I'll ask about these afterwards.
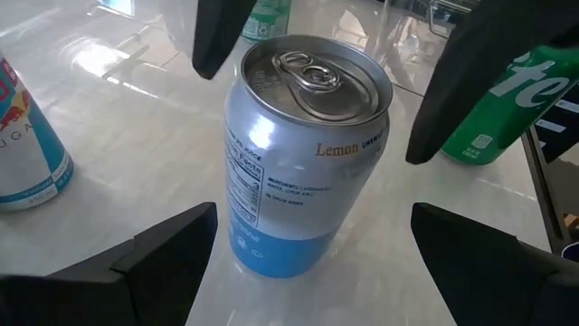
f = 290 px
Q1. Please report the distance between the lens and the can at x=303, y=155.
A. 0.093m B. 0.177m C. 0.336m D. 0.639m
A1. A

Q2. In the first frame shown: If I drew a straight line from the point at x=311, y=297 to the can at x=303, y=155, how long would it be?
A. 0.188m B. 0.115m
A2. B

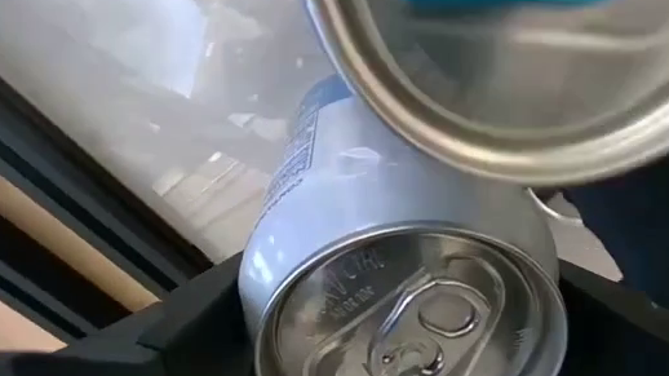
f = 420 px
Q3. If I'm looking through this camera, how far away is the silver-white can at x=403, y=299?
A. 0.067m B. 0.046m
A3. A

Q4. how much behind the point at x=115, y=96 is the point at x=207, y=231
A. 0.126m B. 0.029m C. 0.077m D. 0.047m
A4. B

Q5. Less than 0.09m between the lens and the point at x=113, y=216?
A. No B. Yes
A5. A

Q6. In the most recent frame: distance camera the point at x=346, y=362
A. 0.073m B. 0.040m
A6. A

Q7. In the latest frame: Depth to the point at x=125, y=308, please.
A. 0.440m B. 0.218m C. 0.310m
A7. B

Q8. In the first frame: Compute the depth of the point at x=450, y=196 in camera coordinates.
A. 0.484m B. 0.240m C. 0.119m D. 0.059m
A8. B

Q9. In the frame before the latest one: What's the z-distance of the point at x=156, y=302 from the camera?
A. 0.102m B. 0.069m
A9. B

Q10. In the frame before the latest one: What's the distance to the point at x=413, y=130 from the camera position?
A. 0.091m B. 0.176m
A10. A

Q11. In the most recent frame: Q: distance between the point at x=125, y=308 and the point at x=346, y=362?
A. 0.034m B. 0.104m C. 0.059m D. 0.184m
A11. D

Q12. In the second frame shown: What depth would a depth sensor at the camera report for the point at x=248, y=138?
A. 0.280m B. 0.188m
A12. B

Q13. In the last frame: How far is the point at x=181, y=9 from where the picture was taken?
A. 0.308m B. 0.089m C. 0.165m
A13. C

